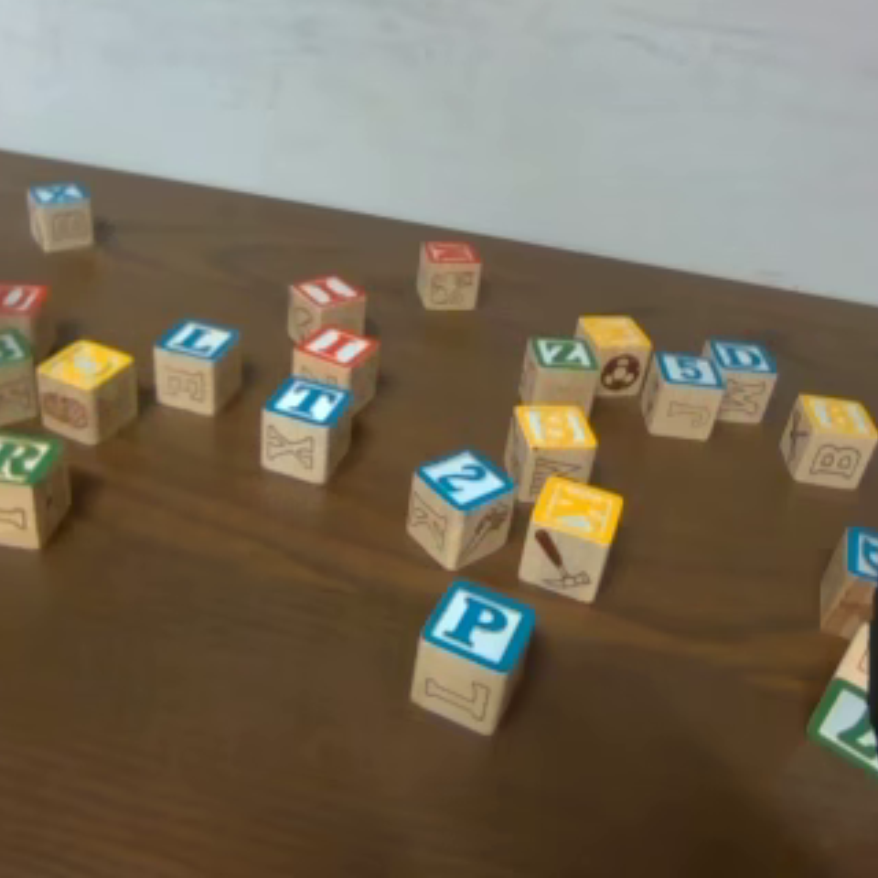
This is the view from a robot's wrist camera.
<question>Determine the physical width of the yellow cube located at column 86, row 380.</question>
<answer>3.9 cm</answer>
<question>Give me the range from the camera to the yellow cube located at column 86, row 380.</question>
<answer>37.1 cm</answer>
